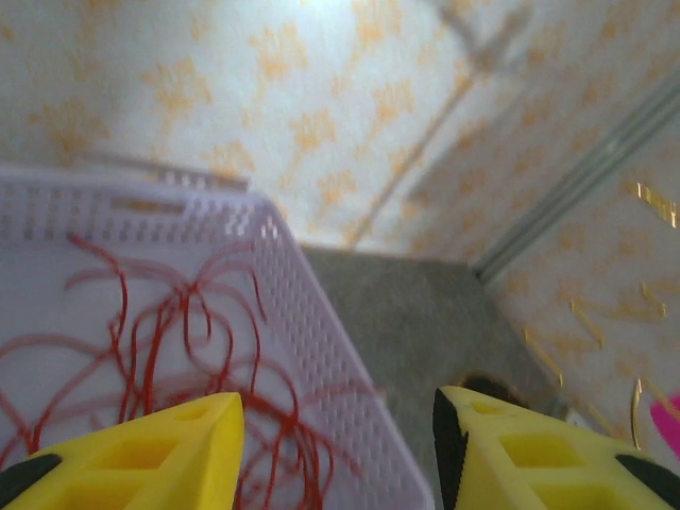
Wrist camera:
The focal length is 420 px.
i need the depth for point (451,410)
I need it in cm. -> 7.9 centimetres.
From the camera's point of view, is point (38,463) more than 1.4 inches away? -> Yes.
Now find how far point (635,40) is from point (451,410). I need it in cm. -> 63.1 centimetres.
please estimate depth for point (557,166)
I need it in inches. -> 26.2 inches.
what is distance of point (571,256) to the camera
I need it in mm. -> 710 millimetres.
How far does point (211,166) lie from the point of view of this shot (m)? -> 0.432 metres.
